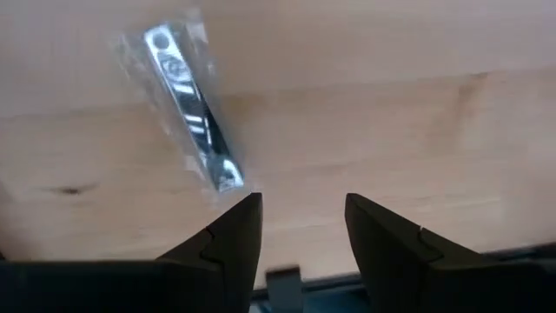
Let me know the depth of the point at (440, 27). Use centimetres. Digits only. 13.1
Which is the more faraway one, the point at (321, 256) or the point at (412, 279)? point at (321, 256)
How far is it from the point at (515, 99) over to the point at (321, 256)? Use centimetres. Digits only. 15.4
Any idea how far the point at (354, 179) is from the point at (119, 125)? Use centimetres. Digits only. 13.2
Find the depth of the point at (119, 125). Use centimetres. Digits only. 13.8
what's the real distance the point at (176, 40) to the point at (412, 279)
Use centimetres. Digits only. 12.3
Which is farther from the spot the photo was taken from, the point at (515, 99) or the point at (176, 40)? point at (515, 99)
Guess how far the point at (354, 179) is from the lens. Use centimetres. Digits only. 17.2
